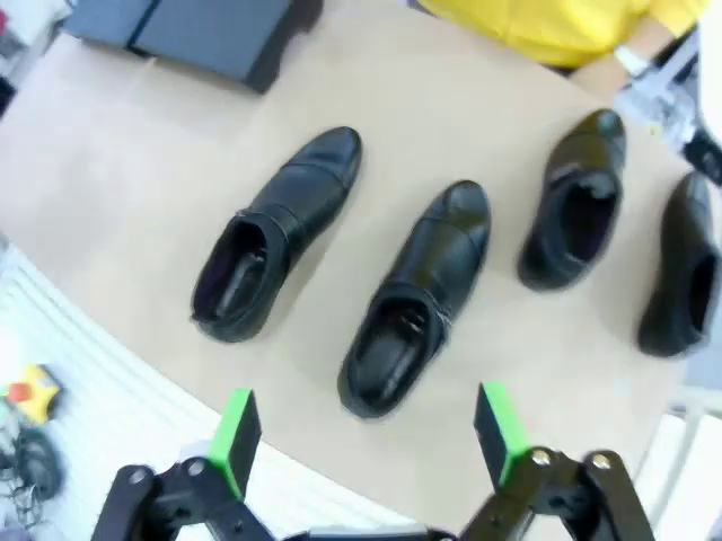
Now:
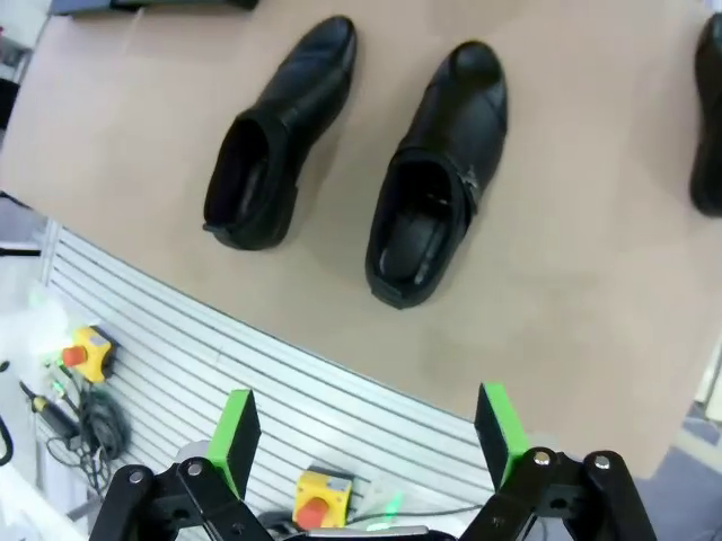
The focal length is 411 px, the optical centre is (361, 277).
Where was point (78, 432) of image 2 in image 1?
[12, 464]
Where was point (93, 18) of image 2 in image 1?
[102, 49]
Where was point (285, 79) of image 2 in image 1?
[289, 184]
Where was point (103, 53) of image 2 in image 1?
[105, 93]
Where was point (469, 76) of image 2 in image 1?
[459, 215]
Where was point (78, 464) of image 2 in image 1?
[8, 496]
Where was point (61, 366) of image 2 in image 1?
[4, 399]
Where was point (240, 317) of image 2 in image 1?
[205, 400]
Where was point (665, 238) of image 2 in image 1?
[607, 374]
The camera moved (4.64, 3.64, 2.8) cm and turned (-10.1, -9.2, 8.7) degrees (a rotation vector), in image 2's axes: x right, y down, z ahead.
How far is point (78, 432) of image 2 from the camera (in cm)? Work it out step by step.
Same point in image 1: (12, 464)
Lens distortion: too large to triangulate
Estimated depth ≈ 67.5 cm
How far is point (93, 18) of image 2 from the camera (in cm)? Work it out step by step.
Same point in image 1: (102, 49)
Lens distortion: too large to triangulate
Estimated depth ≈ 50.5 cm
